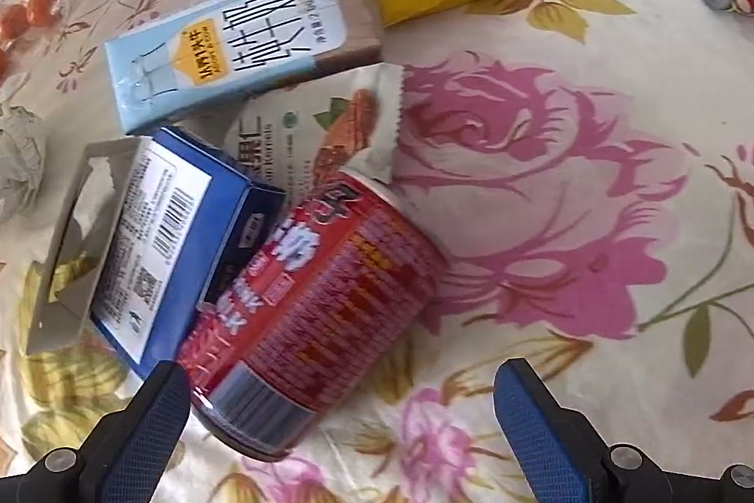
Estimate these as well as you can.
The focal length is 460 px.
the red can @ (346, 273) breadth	47 mm
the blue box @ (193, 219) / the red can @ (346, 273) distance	62 mm
